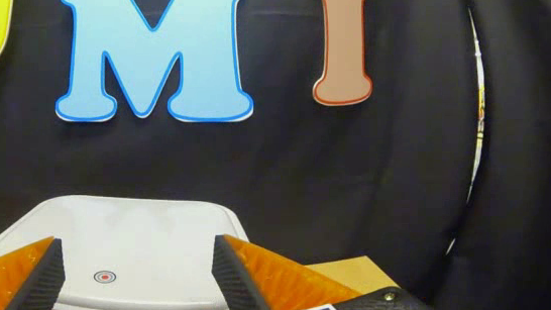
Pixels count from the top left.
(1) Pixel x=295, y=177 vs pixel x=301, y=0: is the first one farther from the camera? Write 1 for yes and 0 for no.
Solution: 1
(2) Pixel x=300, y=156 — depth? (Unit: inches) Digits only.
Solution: 24.9
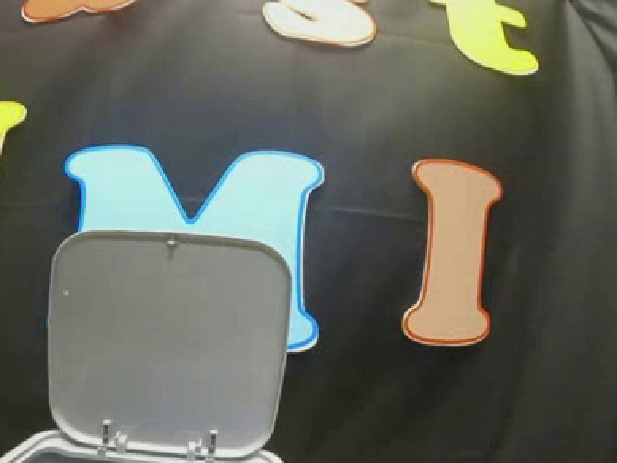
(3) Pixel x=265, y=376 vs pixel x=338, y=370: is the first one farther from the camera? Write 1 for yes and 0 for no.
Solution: 0
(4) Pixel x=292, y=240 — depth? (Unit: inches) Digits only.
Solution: 25.4
